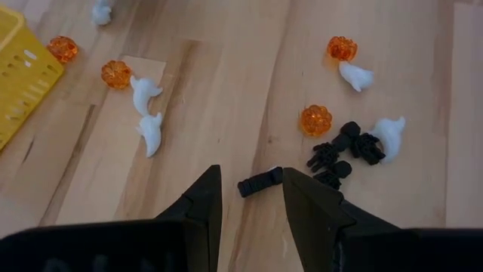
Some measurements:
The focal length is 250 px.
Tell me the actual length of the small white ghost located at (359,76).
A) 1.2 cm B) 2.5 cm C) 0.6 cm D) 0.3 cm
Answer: B
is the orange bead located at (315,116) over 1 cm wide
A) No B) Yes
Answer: B
